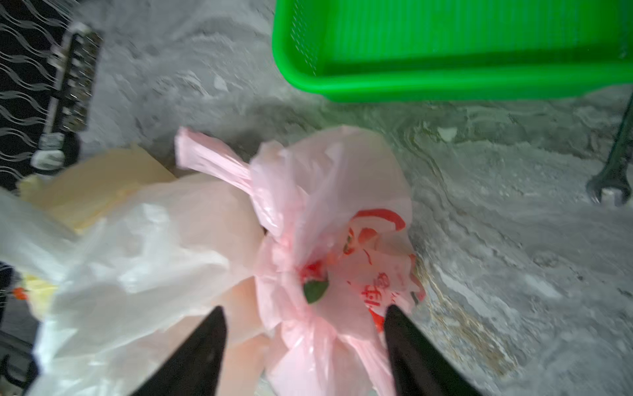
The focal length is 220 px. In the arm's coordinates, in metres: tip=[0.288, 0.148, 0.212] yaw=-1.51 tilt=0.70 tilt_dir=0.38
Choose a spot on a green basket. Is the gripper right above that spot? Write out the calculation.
Green basket: at (354, 50)
Where the gripper would land: (348, 267)
Error right in the picture ≈ 0.019 m
Error up in the picture ≈ 0.286 m
Picture right, in the arm's axes = (cos(yaw), sin(yaw)) = (cos(-1.51), sin(-1.51)) = (0.061, -0.998)
Picture up, in the arm's axes = (-sin(yaw), cos(yaw)) = (0.998, 0.061)
Move = error right × picture right + error up × picture up = 0.019 × (0.061, -0.998) + 0.286 × (0.998, 0.061) = (0.287, -0.002) m
Goal = tip + move = (0.288, 0.148) + (0.287, -0.002) = (0.575, 0.146) m
Length of the move = √(0.287² + (-0.002)²) = 0.287 m
Lined up (within 0.02 m)? 0.287 ≥ 0.02, so no
